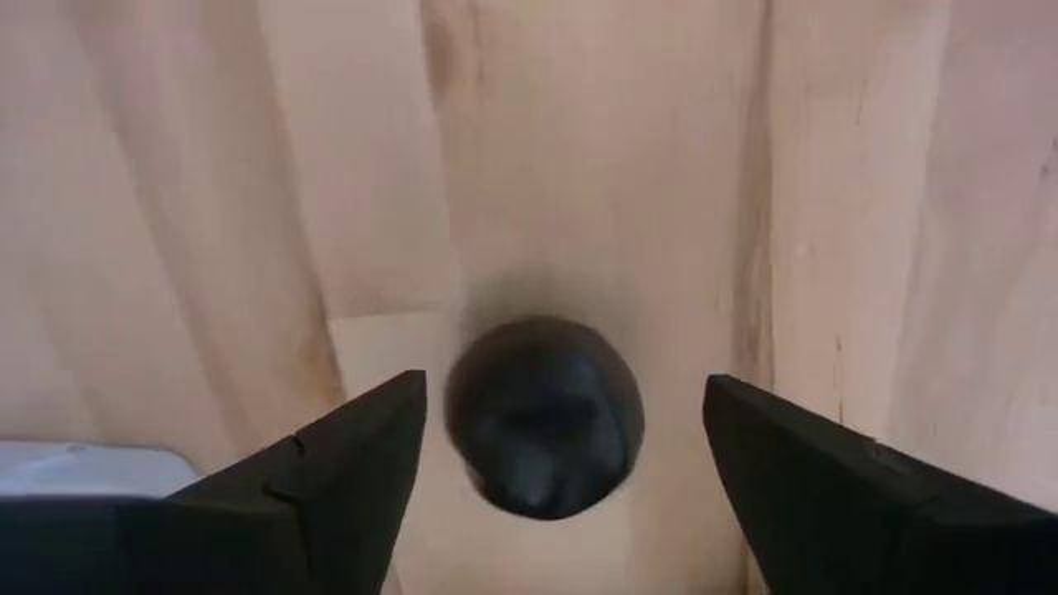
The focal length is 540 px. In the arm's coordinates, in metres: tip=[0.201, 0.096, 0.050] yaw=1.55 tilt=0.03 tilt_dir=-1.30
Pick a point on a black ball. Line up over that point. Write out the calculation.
Black ball: at (543, 415)
Spot straight below the gripper: (565, 289)
Error right in the picture: about -0.007 m
Error up in the picture: about -0.019 m
Picture right, in the arm's axes = (cos(yaw), sin(yaw)) = (cos(1.55), sin(1.55)) = (0.021, 1.000)
Picture up, in the arm's axes = (-sin(yaw), cos(yaw)) = (-1.000, 0.021)
Move = error right * picture right + error up * picture up = -0.007 * (0.021, 1.000) + (-0.019) * (-1.000, 0.021) = (0.019, -0.007) m
Goal = tip + move = (0.201, 0.096) + (0.019, -0.007) = (0.220, 0.089) m
Length of the move = sqrt(0.019^2 + (-0.007)^2) = 0.02025 m
Lined up to begin with (within 0.02 m)? 0.02025 >= 0.02, so no
